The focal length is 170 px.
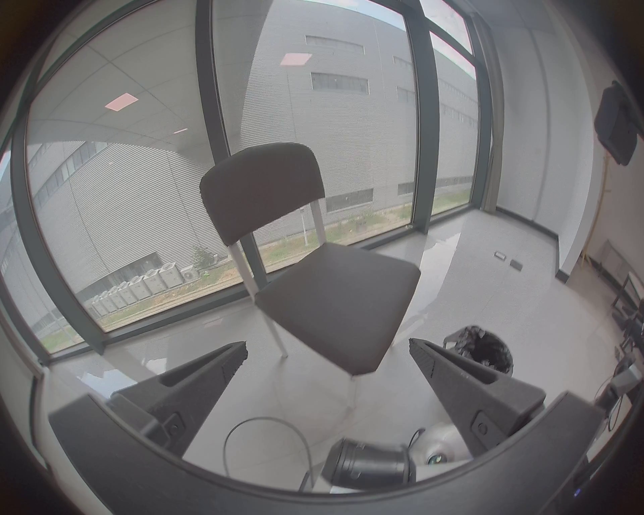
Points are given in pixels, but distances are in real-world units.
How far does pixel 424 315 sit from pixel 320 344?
745 mm

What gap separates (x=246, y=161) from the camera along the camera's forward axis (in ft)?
1.222

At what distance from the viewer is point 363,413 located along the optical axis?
493 mm

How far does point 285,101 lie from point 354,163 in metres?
0.574

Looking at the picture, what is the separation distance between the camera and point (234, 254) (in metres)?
0.430

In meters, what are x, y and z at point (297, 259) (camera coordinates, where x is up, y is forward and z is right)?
(-0.008, 1.199, -0.167)

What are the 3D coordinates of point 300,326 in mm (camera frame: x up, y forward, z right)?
(-151, 371, -48)

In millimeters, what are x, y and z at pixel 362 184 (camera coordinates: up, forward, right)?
(524, 1159, 291)

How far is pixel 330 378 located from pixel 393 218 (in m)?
1.330

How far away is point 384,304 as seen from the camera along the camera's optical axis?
392mm

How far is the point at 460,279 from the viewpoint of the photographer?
38.74 inches

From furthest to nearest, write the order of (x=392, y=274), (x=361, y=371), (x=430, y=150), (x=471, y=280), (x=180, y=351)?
1. (x=430, y=150)
2. (x=471, y=280)
3. (x=180, y=351)
4. (x=392, y=274)
5. (x=361, y=371)

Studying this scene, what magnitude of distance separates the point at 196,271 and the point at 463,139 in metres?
2.865

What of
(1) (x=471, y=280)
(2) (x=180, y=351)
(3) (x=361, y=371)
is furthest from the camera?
(1) (x=471, y=280)

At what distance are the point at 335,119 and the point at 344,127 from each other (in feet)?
0.246

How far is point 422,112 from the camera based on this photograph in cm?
100.6

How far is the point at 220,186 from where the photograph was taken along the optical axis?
0.342m

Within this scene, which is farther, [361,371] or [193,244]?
[193,244]

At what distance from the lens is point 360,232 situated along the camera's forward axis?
1.347 meters

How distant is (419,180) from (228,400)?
1.961 meters

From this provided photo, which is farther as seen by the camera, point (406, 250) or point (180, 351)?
point (406, 250)

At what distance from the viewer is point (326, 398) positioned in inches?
22.05

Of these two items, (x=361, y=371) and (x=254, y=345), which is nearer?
(x=361, y=371)
